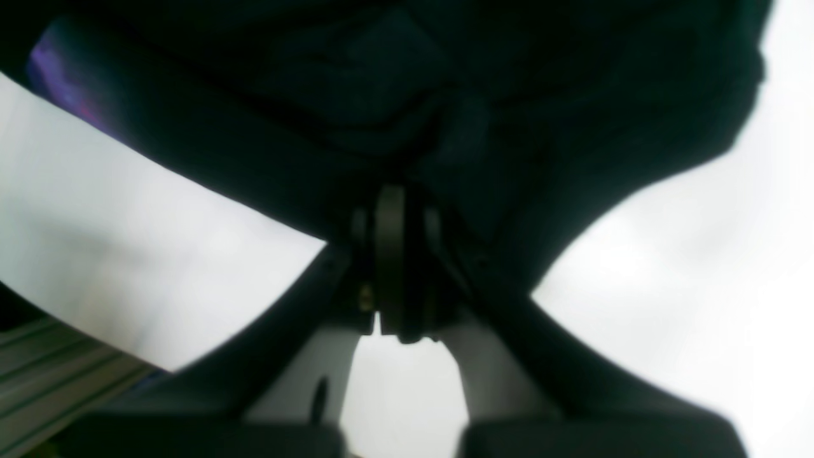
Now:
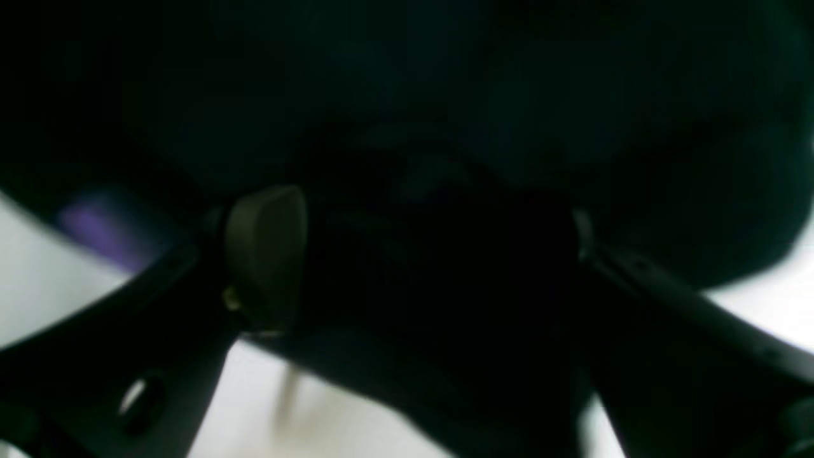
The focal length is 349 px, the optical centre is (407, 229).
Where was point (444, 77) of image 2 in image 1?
out of view
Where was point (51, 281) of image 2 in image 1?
[51, 170]
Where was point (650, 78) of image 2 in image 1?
out of view
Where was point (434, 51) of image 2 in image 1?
out of view
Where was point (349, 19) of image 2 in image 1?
out of view
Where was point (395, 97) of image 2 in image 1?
out of view
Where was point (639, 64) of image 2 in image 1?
out of view
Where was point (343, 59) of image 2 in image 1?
out of view
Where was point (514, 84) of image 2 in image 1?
out of view
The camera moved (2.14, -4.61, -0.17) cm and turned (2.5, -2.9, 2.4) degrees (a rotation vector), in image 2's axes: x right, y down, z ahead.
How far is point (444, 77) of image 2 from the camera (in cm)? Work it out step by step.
Match in image 1: out of view, so can't triangulate
Estimated depth ≈ 11.9 cm
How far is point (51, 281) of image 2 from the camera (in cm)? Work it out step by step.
Match in image 1: (51, 170)
Lens distortion: small
Corrected for the turn = (51, 170) rotated by (-2.5, 2.9, -2.4) degrees = (85, 202)
Parallax in y = 202 - 281 = -79 px
Pixels from centre = 202 - 229 = -27 px
Depth = (focal length × move down - pixels from centre × move ahead) / parallax = (349 × (-4.61) - (-27) × (-0.17)) / (-79) = (-1608.89 - 4.59) / (-79) = -1613.48 / (-79) = 20.4 cm
